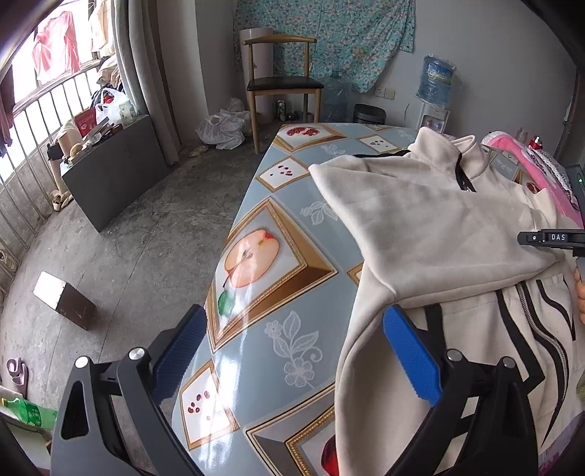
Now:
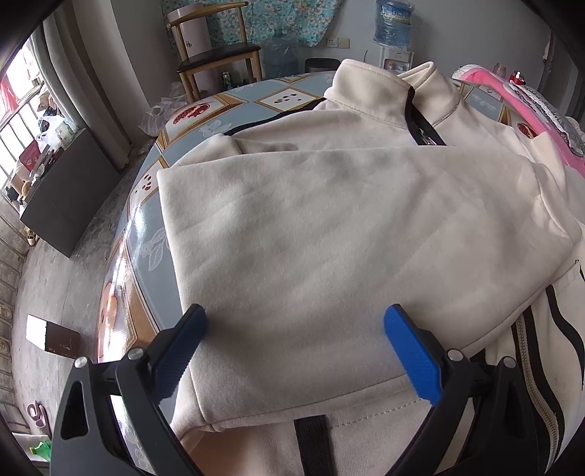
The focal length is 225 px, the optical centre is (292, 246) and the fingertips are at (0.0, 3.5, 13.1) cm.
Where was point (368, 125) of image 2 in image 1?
[434, 173]
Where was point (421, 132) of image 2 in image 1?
[463, 183]
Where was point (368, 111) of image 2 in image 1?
[435, 164]
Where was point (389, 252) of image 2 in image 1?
[453, 238]
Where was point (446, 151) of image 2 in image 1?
[478, 195]
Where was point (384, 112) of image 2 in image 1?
[444, 167]
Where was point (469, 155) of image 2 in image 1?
[491, 200]
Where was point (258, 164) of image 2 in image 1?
[384, 181]
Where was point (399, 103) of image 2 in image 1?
[453, 162]
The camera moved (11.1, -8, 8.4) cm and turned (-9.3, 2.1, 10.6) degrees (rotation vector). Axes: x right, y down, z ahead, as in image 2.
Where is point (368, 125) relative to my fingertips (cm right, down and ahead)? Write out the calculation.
Match in image 1: (434, 173)
Lens distortion: too large to triangulate
Depth by eye ≈ 19.0 cm
Right of the camera ≈ 7.5 cm
Down from the camera ≈ -11.9 cm
From the fingertips = (right, down, depth) - fingertips = (7.5, -11.9, 19.0) - (0.0, 3.5, 13.1) = (7.5, -15.4, 5.9) cm
Is that point where the fingertips would close? no
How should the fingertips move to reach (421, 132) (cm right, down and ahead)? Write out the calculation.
Match in image 1: (463, 183)
Lens distortion: too large to triangulate
Depth by eye ≈ 18.2 cm
Right of the camera ≈ 13.3 cm
Down from the camera ≈ -11.7 cm
From the fingertips = (right, down, depth) - fingertips = (13.3, -11.7, 18.2) - (0.0, 3.5, 13.1) = (13.3, -15.2, 5.1) cm
Is that point where the fingertips would close? no
